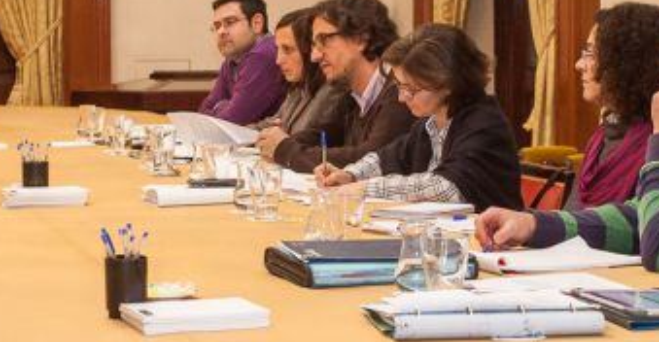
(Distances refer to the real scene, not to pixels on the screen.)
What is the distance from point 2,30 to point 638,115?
22.7 ft

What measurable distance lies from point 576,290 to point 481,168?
1872 millimetres

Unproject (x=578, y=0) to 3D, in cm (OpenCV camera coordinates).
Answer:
(121, -83, 863)

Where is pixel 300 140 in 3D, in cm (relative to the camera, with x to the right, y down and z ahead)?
(-11, -12, 691)

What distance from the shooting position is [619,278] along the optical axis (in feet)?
11.7

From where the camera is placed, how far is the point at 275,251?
3.58m

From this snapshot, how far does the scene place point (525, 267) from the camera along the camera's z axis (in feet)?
11.9

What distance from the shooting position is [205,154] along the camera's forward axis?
5373 millimetres

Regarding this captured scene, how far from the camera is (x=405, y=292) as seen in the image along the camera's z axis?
316 cm

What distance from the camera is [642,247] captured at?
145 inches

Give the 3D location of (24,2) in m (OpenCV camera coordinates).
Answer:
(-1.94, -1.07, 11.07)

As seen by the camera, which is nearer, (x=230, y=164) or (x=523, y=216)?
(x=523, y=216)

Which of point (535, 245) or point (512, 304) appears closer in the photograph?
point (512, 304)

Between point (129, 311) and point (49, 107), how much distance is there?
7221 mm

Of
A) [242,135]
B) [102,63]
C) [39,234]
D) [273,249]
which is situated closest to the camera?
[273,249]

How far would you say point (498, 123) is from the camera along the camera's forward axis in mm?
5175

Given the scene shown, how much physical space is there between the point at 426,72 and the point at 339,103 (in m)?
1.81

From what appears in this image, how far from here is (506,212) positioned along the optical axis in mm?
3928

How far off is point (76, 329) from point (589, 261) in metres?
1.22

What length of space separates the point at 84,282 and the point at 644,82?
6.33 feet

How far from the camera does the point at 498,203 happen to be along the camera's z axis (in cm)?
510

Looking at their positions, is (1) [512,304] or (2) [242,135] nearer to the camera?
(1) [512,304]

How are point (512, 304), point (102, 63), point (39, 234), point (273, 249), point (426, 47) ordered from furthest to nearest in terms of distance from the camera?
point (102, 63)
point (426, 47)
point (39, 234)
point (273, 249)
point (512, 304)
